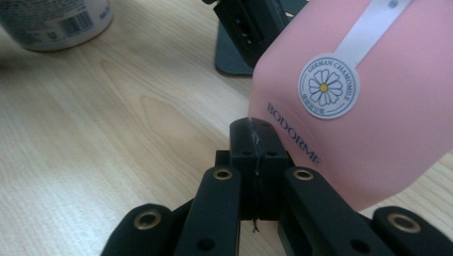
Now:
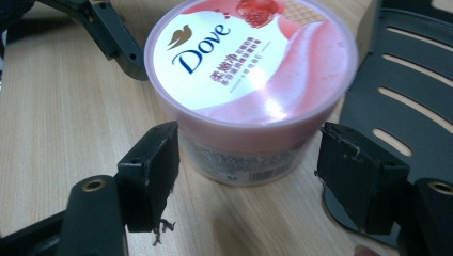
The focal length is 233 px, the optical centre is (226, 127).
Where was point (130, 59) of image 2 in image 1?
moved
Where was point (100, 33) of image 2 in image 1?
moved
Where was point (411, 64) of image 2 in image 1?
out of view
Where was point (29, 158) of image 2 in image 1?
out of view
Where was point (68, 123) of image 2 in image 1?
out of view
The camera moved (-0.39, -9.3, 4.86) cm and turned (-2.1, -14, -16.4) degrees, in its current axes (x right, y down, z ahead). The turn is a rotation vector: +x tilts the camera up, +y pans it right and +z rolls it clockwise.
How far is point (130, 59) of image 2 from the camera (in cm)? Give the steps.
Match in image 1: it moved, so can't triangulate
Depth by eye ≈ 11.6 cm
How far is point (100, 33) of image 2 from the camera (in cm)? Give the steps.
Match in image 1: it moved, so can't triangulate
Depth by eye ≈ 11.6 cm
